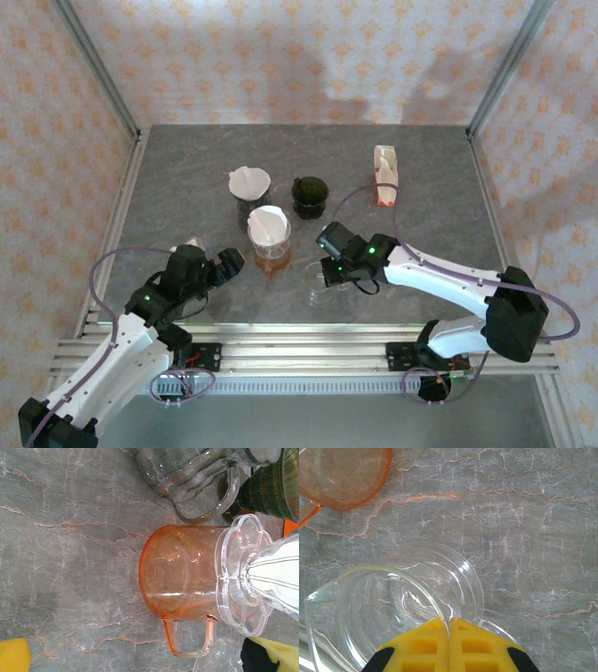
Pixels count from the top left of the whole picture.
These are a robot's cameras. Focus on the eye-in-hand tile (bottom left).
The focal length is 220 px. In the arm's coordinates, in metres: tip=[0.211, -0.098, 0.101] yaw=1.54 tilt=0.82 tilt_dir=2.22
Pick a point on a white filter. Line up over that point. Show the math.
White filter: pixel (287, 574)
Going straight down, the gripper lands at: (58, 616)
Gap right in the picture ~ 0.093 m
Gap up in the picture ~ 0.031 m
Picture right, in the arm's axes = (cos(yaw), sin(yaw)) = (cos(1.54), sin(1.54)) = (0.031, 1.000)
Picture up, in the arm's axes = (-sin(yaw), cos(yaw)) = (-1.000, 0.031)
Move = gap right * picture right + gap up * picture up = 0.093 * (0.031, 1.000) + 0.031 * (-1.000, 0.031) = (-0.028, 0.094) m
Goal = tip + move = (0.211, -0.098) + (-0.028, 0.094) = (0.183, -0.004) m
Distance to move = sqrt((-0.028)**2 + 0.094**2) = 0.098 m
Lined up already (within 0.02 m)? 0.098 >= 0.02, so no
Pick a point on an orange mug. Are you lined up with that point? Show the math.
Orange mug: pixel (178, 574)
Going straight down, the gripper lands at: (58, 616)
Gap right in the picture ~ 0.083 m
Gap up in the picture ~ 0.033 m
Picture right, in the arm's axes = (cos(yaw), sin(yaw)) = (cos(1.54), sin(1.54)) = (0.031, 1.000)
Picture up, in the arm's axes = (-sin(yaw), cos(yaw)) = (-1.000, 0.031)
Move = gap right * picture right + gap up * picture up = 0.083 * (0.031, 1.000) + 0.033 * (-1.000, 0.031) = (-0.030, 0.084) m
Goal = tip + move = (0.211, -0.098) + (-0.030, 0.084) = (0.181, -0.014) m
Distance to move = sqrt((-0.030)**2 + 0.084**2) = 0.089 m
Lined up (within 0.02 m)? 0.089 >= 0.02, so no
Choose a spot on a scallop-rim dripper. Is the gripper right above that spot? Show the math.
Scallop-rim dripper: pixel (238, 580)
Going straight down, the gripper lands at: (58, 616)
Gap right in the picture ~ 0.098 m
Gap up in the picture ~ 0.028 m
Picture right, in the arm's axes = (cos(yaw), sin(yaw)) = (cos(1.54), sin(1.54)) = (0.031, 1.000)
Picture up, in the arm's axes = (-sin(yaw), cos(yaw)) = (-1.000, 0.031)
Move = gap right * picture right + gap up * picture up = 0.098 * (0.031, 1.000) + 0.028 * (-1.000, 0.031) = (-0.025, 0.099) m
Goal = tip + move = (0.211, -0.098) + (-0.025, 0.099) = (0.186, 0.001) m
Distance to move = sqrt((-0.025)**2 + 0.099**2) = 0.102 m
Lined up (within 0.02 m)? 0.102 >= 0.02, so no
